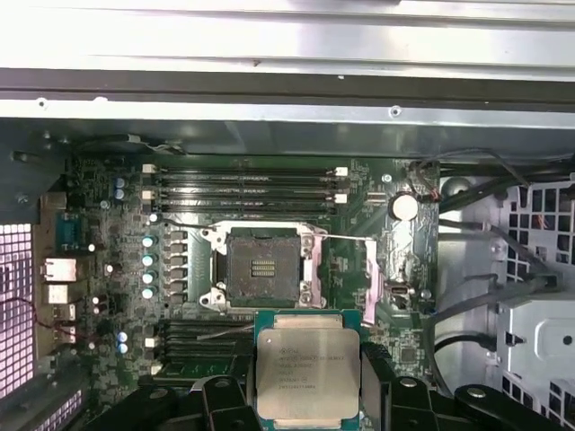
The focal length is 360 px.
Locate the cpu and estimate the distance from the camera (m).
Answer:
[307,373], 0.143 m

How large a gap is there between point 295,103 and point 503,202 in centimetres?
25.2

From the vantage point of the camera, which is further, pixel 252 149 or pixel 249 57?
pixel 249 57

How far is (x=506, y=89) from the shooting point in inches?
5.53

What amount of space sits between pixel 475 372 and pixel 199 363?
24.1cm

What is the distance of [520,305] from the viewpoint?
0.214 meters

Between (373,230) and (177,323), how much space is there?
178mm

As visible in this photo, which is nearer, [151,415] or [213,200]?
[151,415]

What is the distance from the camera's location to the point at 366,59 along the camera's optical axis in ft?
0.996

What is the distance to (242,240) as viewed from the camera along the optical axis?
0.289 metres

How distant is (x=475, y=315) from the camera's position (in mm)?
311

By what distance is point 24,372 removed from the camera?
247mm

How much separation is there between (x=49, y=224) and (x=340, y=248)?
229 millimetres

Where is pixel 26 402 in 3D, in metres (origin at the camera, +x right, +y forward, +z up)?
(-0.178, 0.240, -0.125)

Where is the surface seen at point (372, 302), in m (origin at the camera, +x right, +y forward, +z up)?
(0.058, 0.241, -0.056)

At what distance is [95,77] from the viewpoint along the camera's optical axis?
137 mm

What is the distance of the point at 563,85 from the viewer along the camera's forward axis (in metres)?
0.141

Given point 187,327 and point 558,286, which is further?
point 187,327
